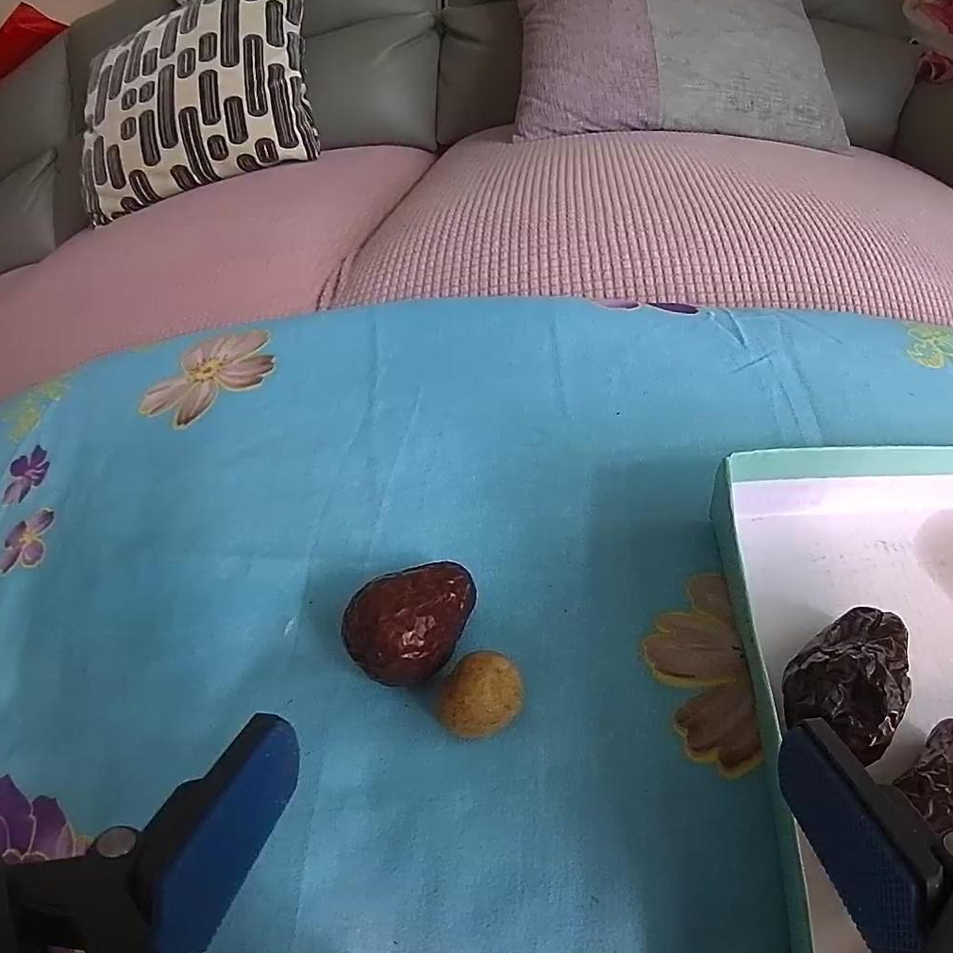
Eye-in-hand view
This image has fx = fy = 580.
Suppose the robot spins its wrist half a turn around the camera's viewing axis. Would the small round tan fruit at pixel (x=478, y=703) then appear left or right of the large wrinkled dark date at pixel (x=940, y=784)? right
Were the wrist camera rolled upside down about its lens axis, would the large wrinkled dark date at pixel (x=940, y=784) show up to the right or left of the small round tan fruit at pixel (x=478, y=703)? left
